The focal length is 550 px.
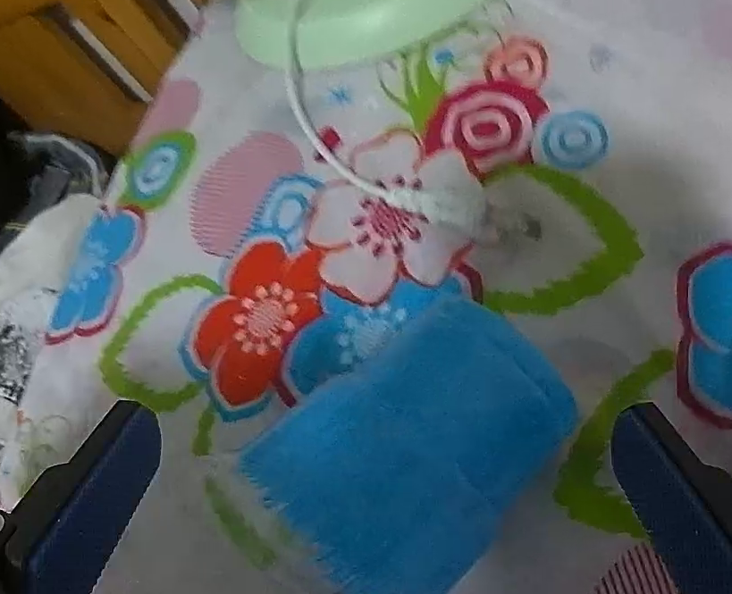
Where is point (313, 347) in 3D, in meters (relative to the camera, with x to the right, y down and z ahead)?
(-0.019, 0.019, 0.202)

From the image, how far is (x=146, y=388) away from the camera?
8.78 inches

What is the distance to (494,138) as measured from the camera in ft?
0.687

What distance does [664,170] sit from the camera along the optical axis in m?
0.178

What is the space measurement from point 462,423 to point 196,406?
12.7 centimetres

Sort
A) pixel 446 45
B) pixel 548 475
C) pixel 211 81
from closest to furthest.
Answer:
1. pixel 548 475
2. pixel 446 45
3. pixel 211 81

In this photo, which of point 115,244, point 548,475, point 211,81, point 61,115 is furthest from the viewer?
point 61,115

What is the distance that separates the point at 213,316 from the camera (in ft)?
0.737

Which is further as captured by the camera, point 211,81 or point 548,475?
point 211,81

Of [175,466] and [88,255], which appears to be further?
[88,255]

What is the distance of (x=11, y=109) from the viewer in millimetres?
677

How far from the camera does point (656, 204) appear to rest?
0.572ft

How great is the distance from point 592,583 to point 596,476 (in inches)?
1.32

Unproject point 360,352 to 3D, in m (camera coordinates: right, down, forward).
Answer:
(-0.002, 0.020, 0.194)

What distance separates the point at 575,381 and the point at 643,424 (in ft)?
0.222

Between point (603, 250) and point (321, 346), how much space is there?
4.18 inches

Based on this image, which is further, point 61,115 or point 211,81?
point 61,115

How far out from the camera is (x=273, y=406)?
19.9 centimetres

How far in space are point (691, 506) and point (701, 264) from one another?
0.372 feet

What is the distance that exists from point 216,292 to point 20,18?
0.519 metres

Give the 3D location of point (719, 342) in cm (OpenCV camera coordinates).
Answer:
(11.2, 1.7, 14.9)

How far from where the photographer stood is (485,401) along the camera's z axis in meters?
0.125

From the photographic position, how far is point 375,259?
0.207 meters
